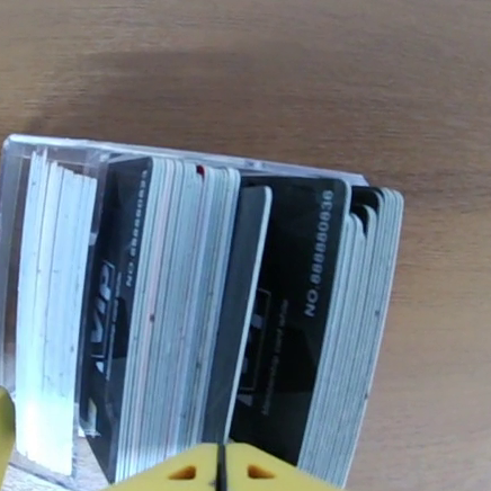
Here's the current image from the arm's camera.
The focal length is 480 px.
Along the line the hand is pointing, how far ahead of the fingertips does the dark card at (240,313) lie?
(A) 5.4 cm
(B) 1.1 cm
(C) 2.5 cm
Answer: (C) 2.5 cm
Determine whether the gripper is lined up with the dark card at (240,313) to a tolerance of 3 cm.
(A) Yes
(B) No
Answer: (A) Yes
